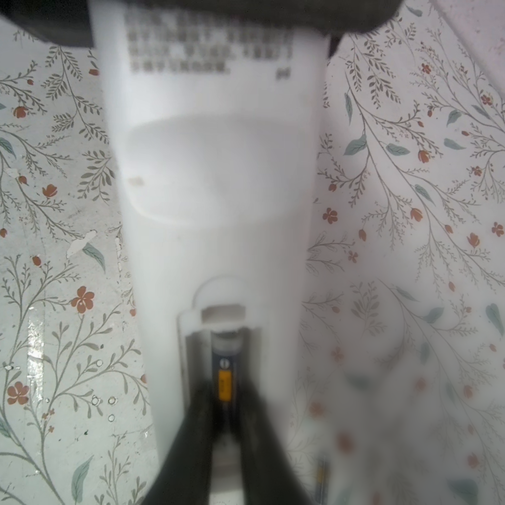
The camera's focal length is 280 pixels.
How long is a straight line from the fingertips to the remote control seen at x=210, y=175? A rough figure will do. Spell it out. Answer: seven centimetres
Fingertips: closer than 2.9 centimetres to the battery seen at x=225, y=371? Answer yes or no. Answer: yes
